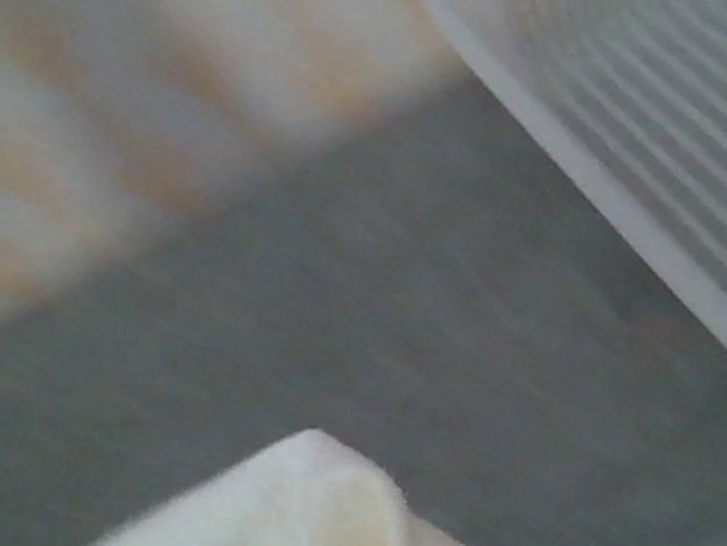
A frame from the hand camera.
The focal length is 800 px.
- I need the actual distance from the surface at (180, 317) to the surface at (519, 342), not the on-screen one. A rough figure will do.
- Taking depth into account, the surface at (180, 317) and the surface at (519, 342) are 24 centimetres apart.
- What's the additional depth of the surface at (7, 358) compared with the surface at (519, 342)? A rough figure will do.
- How much farther the surface at (7, 358) is than the surface at (519, 342) from the camera: 16 centimetres.
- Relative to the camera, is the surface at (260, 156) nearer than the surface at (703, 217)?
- no
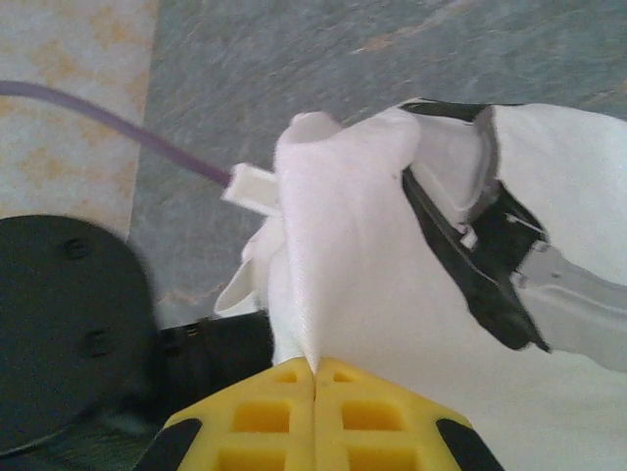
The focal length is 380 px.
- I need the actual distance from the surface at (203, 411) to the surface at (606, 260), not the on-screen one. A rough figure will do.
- Taking depth into account, the surface at (203, 411) and the surface at (606, 260) are 18 centimetres apart.
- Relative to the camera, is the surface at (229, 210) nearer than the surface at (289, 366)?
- no
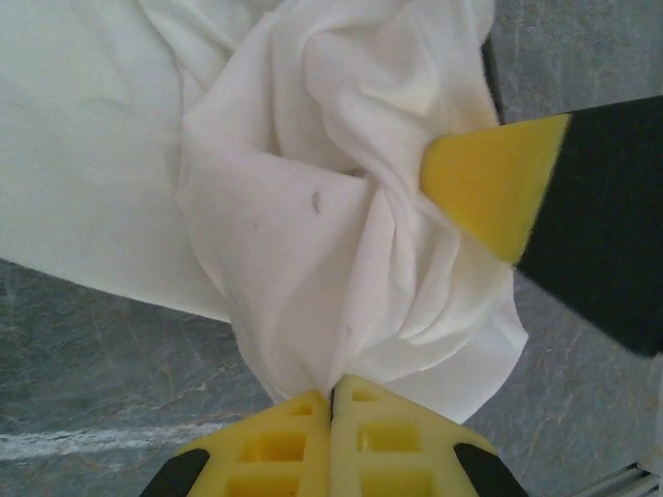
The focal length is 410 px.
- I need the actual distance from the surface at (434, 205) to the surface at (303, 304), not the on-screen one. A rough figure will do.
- Taking depth into account, the surface at (434, 205) and the surface at (303, 304) are 5 centimetres apart.
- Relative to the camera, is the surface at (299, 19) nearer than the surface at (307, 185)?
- no
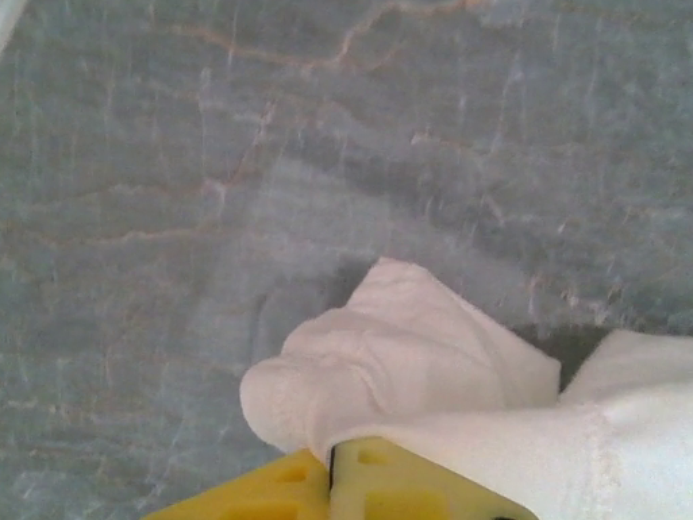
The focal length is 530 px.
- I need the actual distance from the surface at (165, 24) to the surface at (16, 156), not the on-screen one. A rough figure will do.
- Taking depth into account, the surface at (165, 24) and the surface at (16, 156) are 9 centimetres apart.
